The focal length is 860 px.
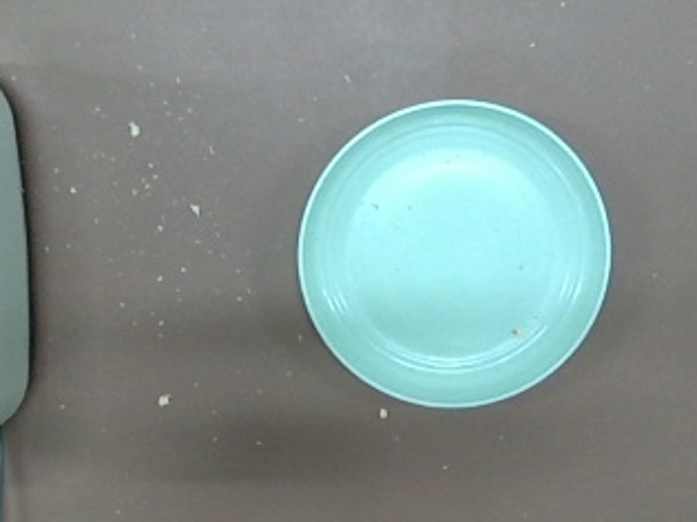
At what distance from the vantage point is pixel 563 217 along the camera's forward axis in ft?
1.808

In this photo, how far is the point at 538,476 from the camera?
0.590 meters

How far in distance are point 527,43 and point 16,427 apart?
0.433 meters

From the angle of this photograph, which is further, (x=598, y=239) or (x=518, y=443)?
(x=518, y=443)

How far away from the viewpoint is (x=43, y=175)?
0.568 metres

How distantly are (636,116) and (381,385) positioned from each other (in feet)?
0.788

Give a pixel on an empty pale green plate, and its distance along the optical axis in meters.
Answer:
(456, 253), 0.565 meters

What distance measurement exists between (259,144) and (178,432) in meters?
0.206

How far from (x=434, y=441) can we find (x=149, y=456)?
199 millimetres

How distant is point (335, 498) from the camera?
0.595 m

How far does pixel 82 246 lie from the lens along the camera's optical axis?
0.574 metres

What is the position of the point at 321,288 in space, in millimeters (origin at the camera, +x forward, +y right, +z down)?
(560, -17, 18)

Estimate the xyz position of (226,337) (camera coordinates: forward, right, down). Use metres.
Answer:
(0.581, -0.083, 0.052)

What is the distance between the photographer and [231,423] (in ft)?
1.934

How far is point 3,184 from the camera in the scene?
20.85 inches

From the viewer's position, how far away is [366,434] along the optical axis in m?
0.589

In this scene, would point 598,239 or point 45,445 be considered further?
point 45,445
